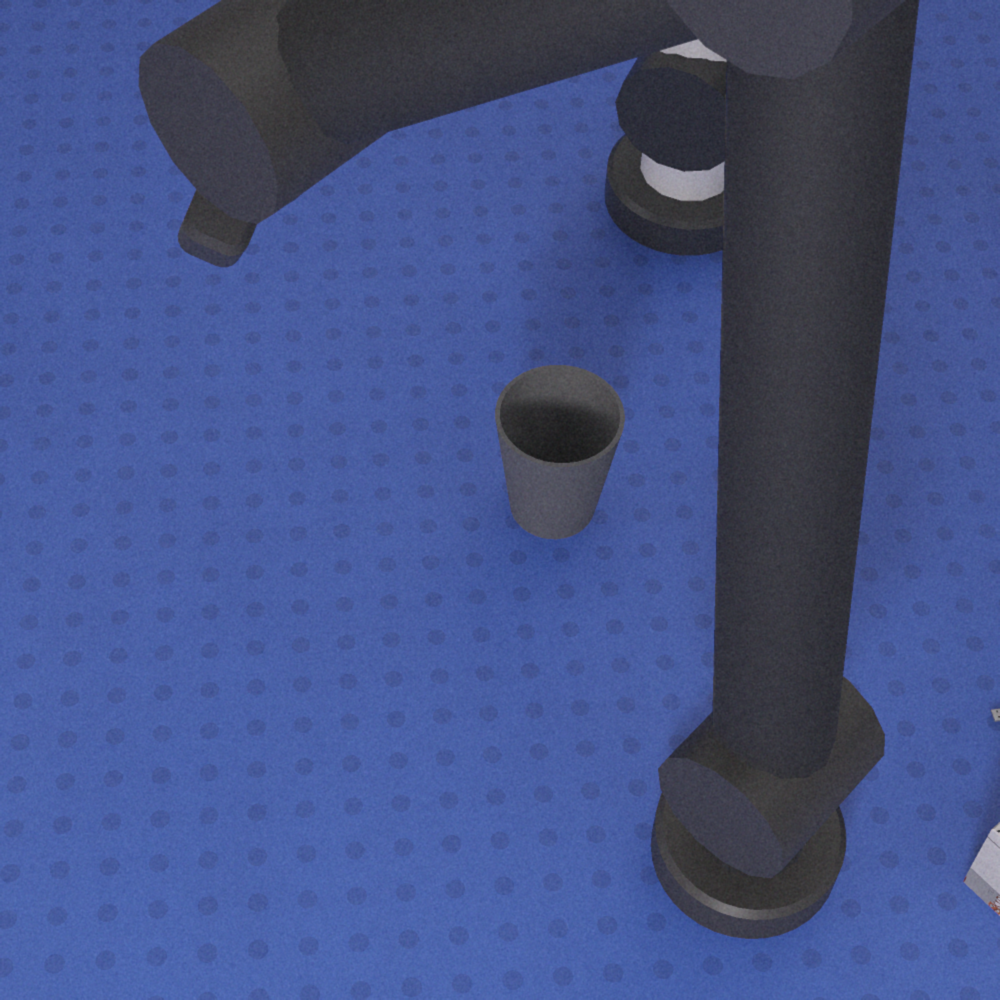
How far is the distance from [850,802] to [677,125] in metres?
0.467

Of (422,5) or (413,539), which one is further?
(413,539)

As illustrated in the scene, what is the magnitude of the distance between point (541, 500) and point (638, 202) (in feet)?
0.927

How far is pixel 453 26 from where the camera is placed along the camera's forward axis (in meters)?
0.658

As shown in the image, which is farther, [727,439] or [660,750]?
[660,750]

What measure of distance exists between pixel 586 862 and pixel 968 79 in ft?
2.425

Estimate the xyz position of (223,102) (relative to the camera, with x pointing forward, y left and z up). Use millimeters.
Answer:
(714, 107, 154)

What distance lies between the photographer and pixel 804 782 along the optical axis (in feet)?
3.050

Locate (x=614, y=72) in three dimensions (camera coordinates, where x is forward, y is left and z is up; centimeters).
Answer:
(144.6, -9.0, 33.5)

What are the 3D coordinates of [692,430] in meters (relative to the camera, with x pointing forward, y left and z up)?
(1.241, -0.129, 0.047)

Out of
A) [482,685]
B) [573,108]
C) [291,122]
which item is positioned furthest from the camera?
[573,108]

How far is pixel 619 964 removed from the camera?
102.2cm

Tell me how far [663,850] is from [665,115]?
50.2 cm

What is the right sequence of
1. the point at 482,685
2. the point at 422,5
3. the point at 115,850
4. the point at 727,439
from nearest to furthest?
the point at 422,5, the point at 727,439, the point at 115,850, the point at 482,685

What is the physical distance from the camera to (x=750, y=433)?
74.6cm

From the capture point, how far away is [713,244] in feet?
4.342

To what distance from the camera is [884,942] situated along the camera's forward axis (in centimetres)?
103.3

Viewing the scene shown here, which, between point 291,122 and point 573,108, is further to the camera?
point 573,108

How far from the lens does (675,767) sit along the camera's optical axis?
0.952 metres

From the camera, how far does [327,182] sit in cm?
136.8

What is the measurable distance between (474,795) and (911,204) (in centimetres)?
58.3

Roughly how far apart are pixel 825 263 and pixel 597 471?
46.8 cm

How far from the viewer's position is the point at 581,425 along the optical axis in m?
1.178
